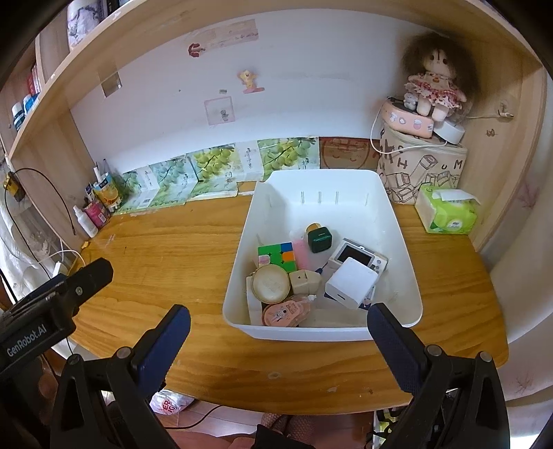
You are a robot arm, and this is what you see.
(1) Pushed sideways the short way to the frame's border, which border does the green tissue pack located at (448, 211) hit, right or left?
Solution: right
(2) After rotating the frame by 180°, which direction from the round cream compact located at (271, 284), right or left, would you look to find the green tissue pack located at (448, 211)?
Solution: left
